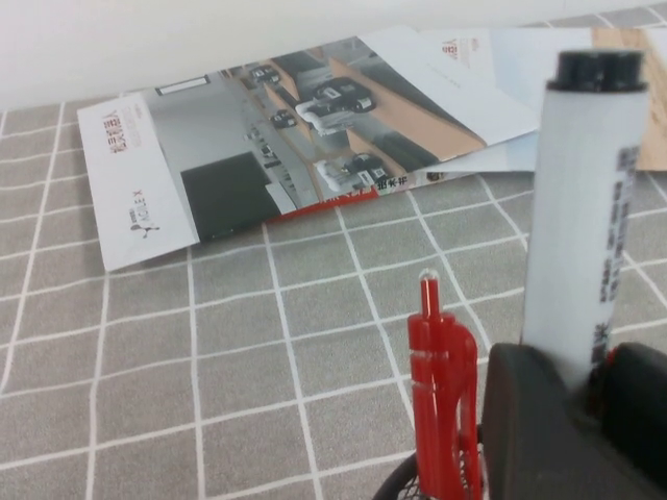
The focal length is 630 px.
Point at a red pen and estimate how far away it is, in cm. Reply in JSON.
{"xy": [443, 397], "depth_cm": 14.5}
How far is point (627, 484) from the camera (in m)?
0.067
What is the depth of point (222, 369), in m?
0.317
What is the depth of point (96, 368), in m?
0.325
